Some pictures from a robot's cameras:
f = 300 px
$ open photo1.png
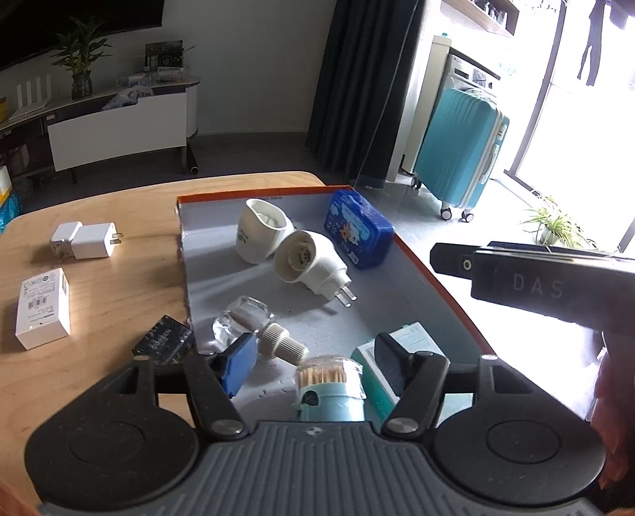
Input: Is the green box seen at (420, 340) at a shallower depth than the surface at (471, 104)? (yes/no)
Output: yes
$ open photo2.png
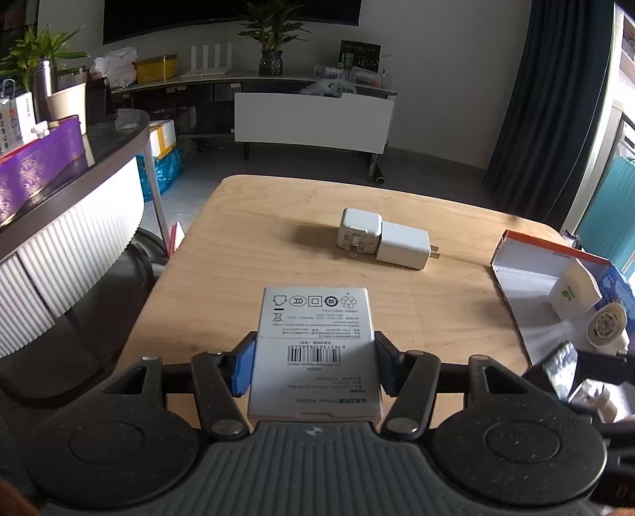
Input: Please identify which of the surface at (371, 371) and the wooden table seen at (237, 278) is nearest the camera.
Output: Measured from the camera, the closer of the surface at (371, 371) and the wooden table seen at (237, 278) is the surface at (371, 371).
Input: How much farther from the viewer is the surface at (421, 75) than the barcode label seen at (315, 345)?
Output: The difference in camera distance, the surface at (421, 75) minus the barcode label seen at (315, 345), is 89.5 centimeters.
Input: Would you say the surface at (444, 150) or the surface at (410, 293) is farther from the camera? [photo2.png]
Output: Checking the surface at (444, 150) against the surface at (410, 293), the farther from the camera turns out to be the surface at (444, 150).
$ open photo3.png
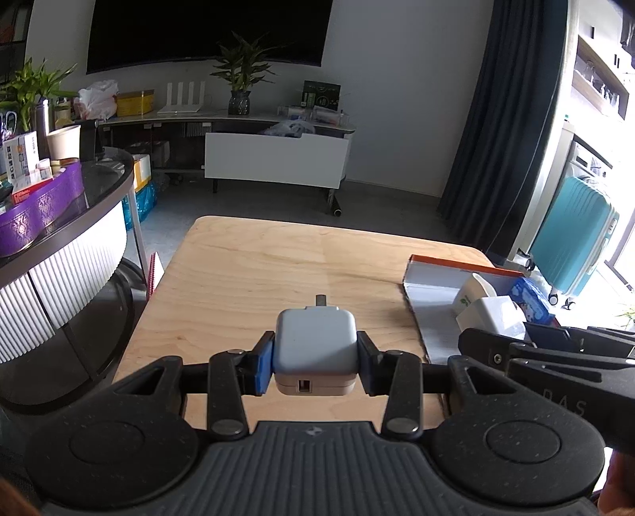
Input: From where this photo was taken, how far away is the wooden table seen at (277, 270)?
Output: The distance between the lens and the wooden table seen at (277, 270) is 36.2 centimeters.
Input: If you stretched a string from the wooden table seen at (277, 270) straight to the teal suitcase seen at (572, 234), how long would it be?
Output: Going straight from the wooden table seen at (277, 270) to the teal suitcase seen at (572, 234) covers 128.7 centimeters.
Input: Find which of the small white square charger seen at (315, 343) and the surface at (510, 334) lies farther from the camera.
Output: When the small white square charger seen at (315, 343) and the surface at (510, 334) are compared by camera distance, the farther is the surface at (510, 334).
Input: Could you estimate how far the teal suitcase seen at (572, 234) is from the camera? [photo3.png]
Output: The estimated depth of the teal suitcase seen at (572, 234) from the camera is 93.5 centimeters.
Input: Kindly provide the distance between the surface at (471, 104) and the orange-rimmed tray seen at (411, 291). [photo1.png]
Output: Going straight from the surface at (471, 104) to the orange-rimmed tray seen at (411, 291) covers 107.1 centimeters.
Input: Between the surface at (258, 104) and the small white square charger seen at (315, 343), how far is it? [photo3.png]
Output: In the real scene, the small white square charger seen at (315, 343) and the surface at (258, 104) are separated by 136.2 centimeters, point to point.
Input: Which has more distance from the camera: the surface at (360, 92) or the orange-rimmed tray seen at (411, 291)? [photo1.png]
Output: Comparing how far the orange-rimmed tray seen at (411, 291) and the surface at (360, 92) are from the camera, the farther is the surface at (360, 92).
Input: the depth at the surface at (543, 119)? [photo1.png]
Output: From where the picture was taken, the surface at (543, 119) is about 146.9 centimeters away.
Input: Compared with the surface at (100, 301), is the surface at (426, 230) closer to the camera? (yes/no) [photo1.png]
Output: no
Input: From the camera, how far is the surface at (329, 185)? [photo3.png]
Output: The camera is separated from the surface at (329, 185) by 110.9 centimeters.
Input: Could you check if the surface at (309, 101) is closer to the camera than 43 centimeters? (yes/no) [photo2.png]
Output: no
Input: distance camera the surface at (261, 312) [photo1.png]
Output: Measured from the camera, the surface at (261, 312) is 21.2 centimeters away.
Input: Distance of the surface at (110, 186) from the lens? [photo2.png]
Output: The depth at the surface at (110, 186) is 33.3 centimeters.
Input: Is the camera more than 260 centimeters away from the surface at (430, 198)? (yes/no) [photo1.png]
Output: no
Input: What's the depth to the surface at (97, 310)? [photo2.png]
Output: In camera coordinates, the surface at (97, 310) has a depth of 54.6 centimeters.
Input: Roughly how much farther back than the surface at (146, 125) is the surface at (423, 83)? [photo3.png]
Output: The extra depth of the surface at (423, 83) over the surface at (146, 125) is 18.2 centimeters.
